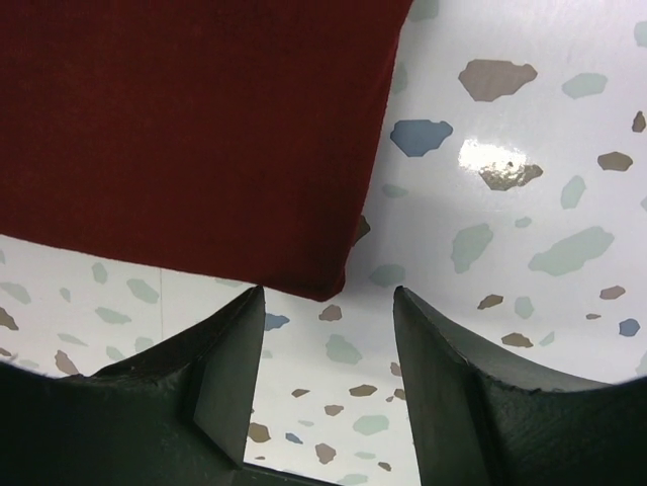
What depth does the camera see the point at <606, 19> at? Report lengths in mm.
104 millimeters from the camera.
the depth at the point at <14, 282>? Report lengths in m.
0.185 meters, roughly.
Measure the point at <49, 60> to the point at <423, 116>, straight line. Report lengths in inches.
4.6 inches or so.
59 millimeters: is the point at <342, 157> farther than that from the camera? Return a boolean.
True
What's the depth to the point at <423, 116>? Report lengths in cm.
I'd estimate 12.3 centimeters.
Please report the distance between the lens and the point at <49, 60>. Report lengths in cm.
Maybe 12.1 centimeters.
